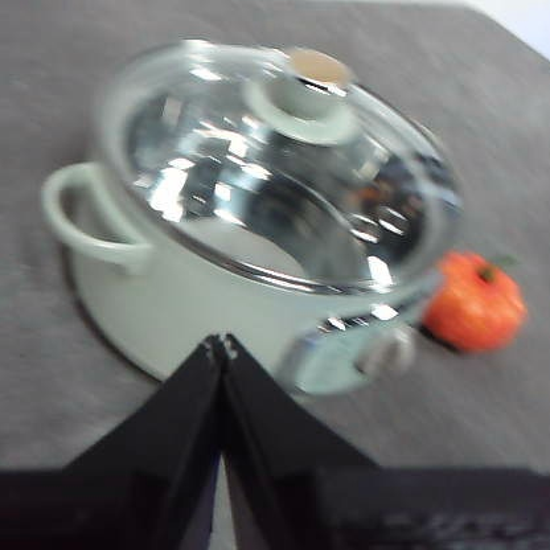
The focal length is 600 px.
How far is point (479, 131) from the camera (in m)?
0.775
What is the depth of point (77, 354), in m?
0.397
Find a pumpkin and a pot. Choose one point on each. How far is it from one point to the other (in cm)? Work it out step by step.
Pumpkin: at (476, 312), depth ≈ 46.2 cm
Pot: at (258, 200), depth ≈ 50.4 cm
Difference across the image ≈ 18.7 cm
Depth difference = 50.4 − 46.2 = 4.2 cm
Straight-line distance = √(difference across the image² + depth difference²) = √(18.7² + 4.2²) = 19.2 cm
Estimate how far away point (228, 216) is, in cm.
51.5
